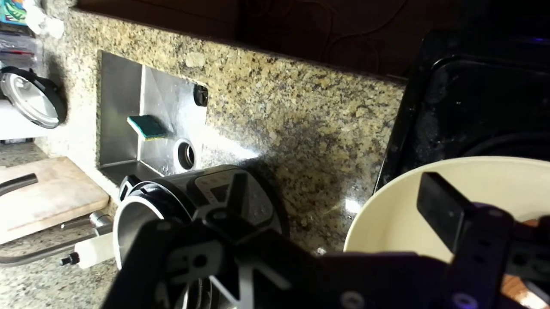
[request] Quick sanity check: the green sponge @ (148, 126) more than 2200 mm out from the camera?
[reply] no
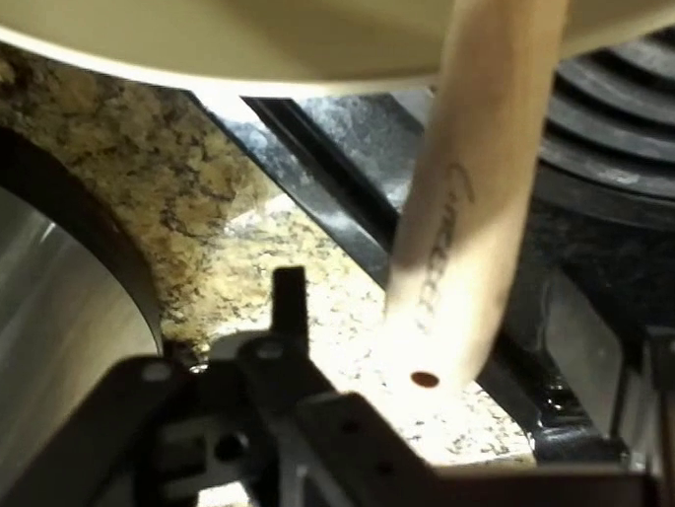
[request] Quick sanity check: the surface at (348, 304) more than 590 mm out from the camera?
[reply] no
